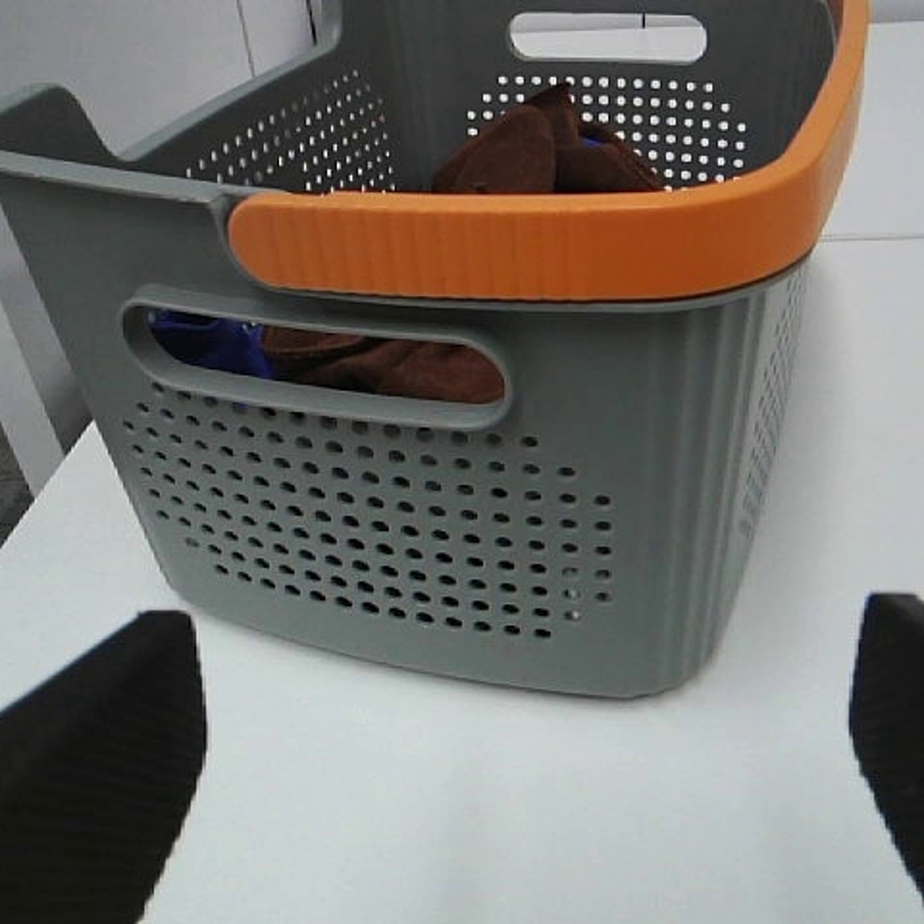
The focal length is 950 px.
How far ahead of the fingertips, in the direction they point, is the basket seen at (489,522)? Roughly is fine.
0.16 metres.
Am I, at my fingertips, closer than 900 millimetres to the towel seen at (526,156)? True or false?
True.
